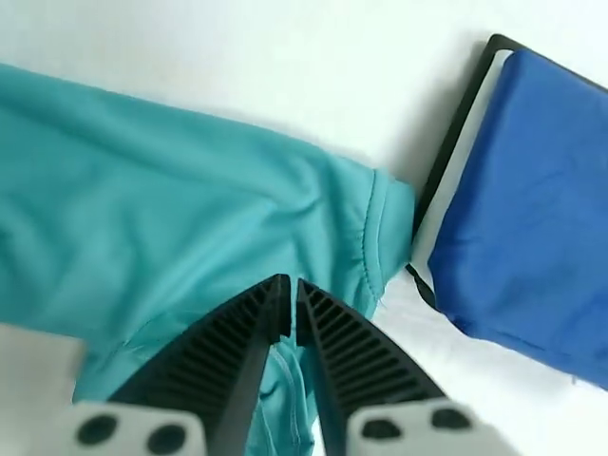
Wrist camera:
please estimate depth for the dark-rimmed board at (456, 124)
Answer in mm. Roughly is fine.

242mm

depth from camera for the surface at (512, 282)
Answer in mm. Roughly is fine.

193mm

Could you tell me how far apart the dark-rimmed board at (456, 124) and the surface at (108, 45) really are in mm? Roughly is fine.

195mm

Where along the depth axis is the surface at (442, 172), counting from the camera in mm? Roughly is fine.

238mm

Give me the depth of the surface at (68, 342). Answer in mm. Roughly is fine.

248mm

